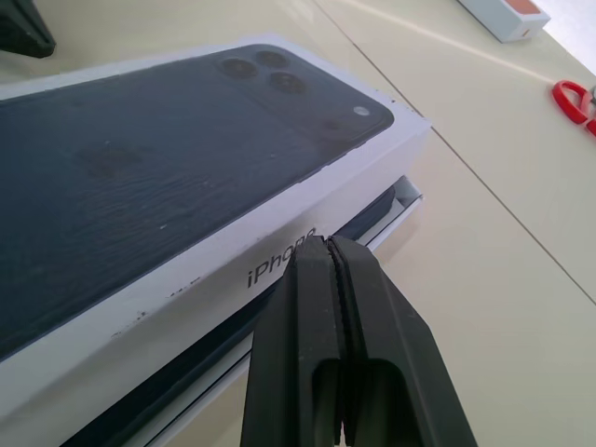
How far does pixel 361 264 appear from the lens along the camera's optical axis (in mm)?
77

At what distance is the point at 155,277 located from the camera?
8.1 cm

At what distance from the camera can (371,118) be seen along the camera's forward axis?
14.5 cm

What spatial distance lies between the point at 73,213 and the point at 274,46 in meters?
0.126

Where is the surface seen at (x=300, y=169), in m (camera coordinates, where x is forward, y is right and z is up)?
(0.114, 0.002, 0.016)

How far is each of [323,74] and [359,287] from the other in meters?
0.122

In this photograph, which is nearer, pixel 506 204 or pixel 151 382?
pixel 151 382

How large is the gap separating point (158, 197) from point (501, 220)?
0.212 m

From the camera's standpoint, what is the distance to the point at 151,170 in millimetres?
100

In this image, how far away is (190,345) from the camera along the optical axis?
3.74 inches

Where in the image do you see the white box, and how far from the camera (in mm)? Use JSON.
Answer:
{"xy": [395, 209], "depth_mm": 170}

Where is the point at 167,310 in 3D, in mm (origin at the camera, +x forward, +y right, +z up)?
(80, -27, -19)

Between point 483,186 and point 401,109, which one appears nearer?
point 401,109

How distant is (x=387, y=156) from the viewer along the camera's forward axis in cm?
13.3

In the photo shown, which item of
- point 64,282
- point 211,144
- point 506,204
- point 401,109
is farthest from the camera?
point 506,204

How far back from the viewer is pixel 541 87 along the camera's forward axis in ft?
1.258

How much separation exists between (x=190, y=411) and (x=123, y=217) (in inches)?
2.17

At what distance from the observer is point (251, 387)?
0.194 feet
